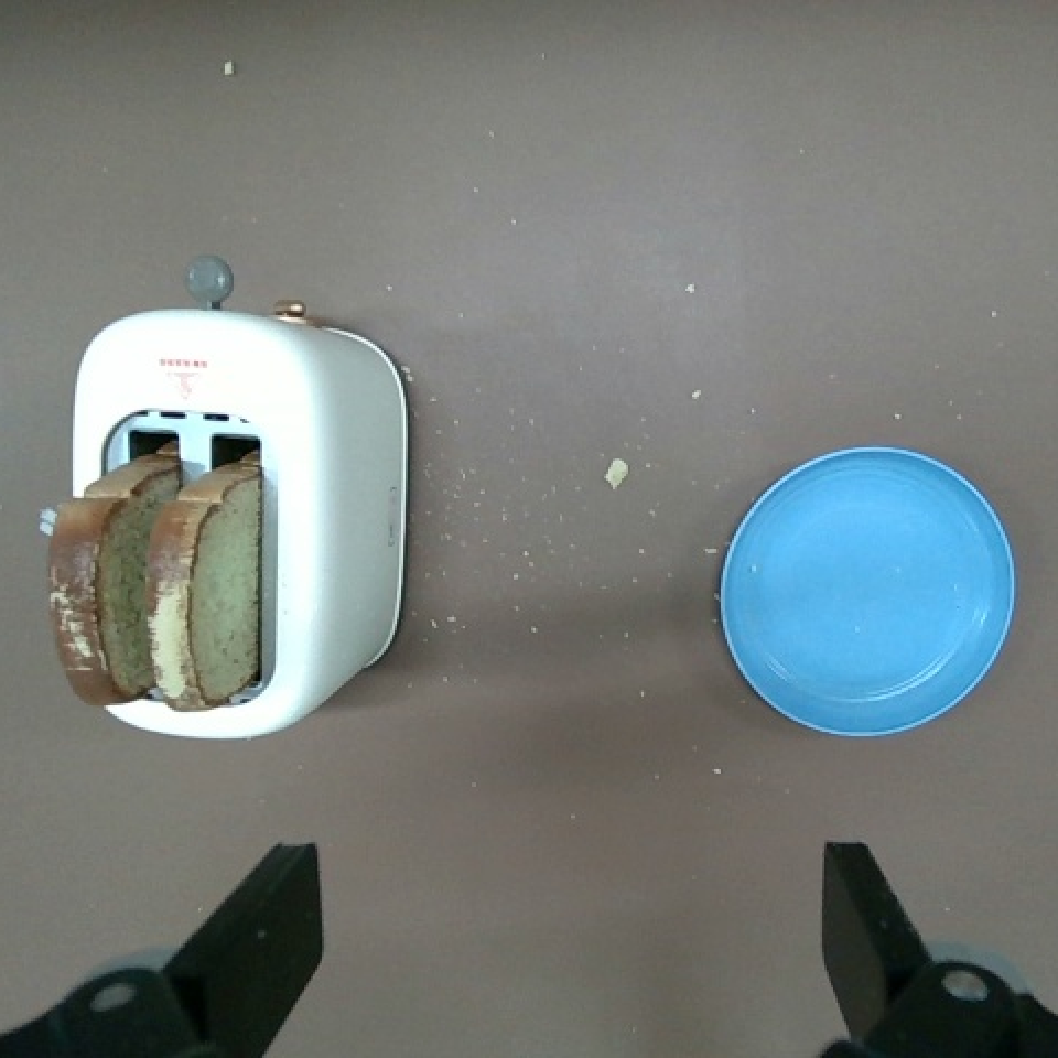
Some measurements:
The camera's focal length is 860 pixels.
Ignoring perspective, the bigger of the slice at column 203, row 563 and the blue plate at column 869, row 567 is the blue plate.
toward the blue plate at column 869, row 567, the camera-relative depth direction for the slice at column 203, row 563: farther
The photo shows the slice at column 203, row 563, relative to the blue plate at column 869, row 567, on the left.
